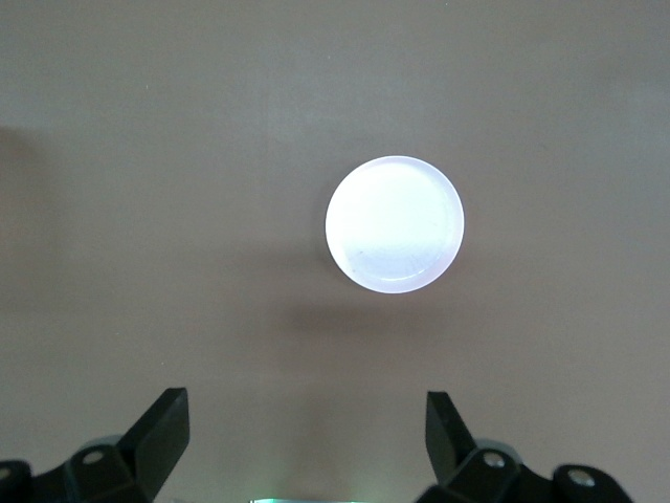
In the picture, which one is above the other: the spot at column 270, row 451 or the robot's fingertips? the robot's fingertips
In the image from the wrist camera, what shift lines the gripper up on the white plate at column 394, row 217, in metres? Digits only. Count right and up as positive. [+0.091, +0.063]
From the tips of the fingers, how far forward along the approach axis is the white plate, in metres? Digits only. 0.396
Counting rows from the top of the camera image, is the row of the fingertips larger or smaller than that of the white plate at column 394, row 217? larger
